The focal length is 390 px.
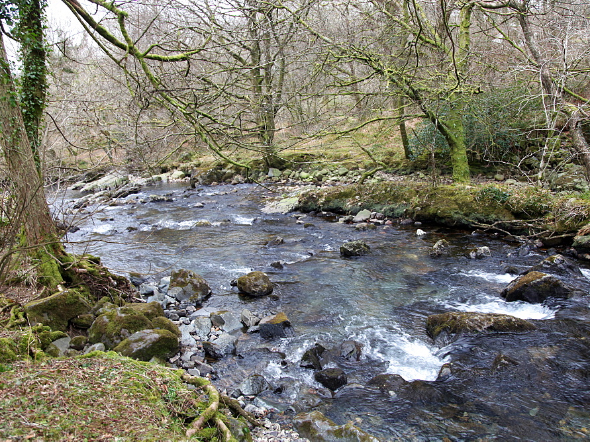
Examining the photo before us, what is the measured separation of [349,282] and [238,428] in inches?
176

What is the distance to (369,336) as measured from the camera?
549 centimetres

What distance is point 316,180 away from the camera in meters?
17.3

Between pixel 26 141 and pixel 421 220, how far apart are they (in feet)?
29.6

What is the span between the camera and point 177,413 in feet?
9.81

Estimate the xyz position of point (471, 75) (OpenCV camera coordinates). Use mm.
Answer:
(4322, -3566, 9550)

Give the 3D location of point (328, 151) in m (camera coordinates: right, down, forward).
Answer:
(1.78, -3.63, 20.64)

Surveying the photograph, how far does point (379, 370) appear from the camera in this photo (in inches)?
186

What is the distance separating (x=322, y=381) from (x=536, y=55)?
7.68m

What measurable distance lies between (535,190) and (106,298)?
9.13m

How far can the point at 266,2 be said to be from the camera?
5.40m

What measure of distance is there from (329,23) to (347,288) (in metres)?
6.87

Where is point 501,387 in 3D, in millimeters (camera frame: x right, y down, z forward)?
(2240, 1805, 4230)

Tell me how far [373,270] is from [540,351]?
3.54 meters

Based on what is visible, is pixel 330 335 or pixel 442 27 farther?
pixel 442 27

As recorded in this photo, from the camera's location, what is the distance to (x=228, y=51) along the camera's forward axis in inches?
182

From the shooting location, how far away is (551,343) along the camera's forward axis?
16.0 feet

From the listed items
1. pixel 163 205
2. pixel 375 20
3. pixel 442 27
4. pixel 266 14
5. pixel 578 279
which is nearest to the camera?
pixel 266 14

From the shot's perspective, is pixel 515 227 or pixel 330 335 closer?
pixel 330 335

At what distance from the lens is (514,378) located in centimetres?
435

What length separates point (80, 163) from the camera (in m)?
10.2

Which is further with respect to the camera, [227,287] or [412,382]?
[227,287]

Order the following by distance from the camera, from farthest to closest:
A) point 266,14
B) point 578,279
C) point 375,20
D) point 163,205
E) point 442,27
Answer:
point 163,205, point 375,20, point 442,27, point 578,279, point 266,14
